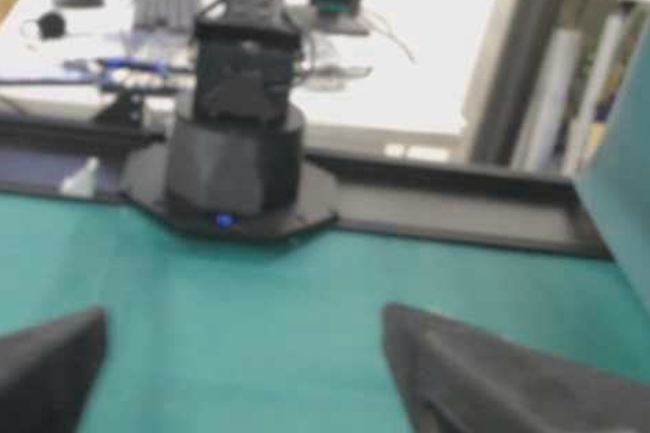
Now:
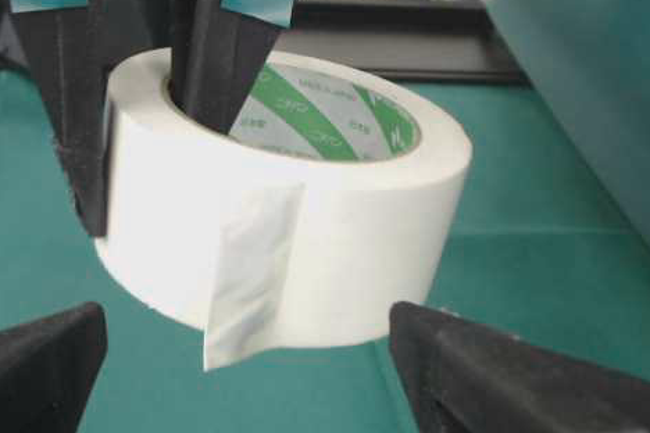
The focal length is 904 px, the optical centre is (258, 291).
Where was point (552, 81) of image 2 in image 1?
[634, 257]
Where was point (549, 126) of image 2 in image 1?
[629, 300]
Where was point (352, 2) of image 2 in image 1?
[445, 167]
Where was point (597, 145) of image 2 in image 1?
out of view
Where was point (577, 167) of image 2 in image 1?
out of view
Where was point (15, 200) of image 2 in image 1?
[126, 325]
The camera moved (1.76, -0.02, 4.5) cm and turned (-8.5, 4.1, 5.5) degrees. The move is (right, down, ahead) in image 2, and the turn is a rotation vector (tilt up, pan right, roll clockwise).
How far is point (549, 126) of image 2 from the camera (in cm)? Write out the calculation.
Match in image 1: (629, 300)
Lens distortion: small
With the camera's turn undone = (629, 300) rotated by (8.5, -4.1, -5.5) degrees = (552, 135)
Shift in y = 135 − 126 = 9 px, too small to triangulate
Estimated depth ≈ 81.2 cm
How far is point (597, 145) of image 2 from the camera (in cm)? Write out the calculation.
Match in image 1: out of view, so can't triangulate
Estimated depth ≈ 74.8 cm
